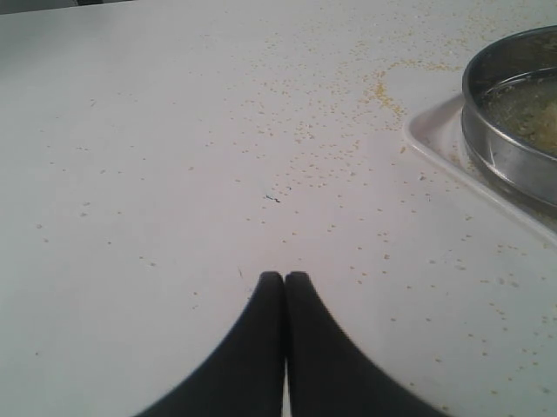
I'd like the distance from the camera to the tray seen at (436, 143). about 34.6 centimetres
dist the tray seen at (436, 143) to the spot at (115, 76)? about 35.8 centimetres
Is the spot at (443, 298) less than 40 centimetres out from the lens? yes
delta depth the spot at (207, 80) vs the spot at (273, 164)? about 11.2 centimetres
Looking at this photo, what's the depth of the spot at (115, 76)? about 49.4 centimetres
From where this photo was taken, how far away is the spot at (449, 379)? about 22.1 centimetres
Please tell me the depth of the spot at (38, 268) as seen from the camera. about 30.2 centimetres
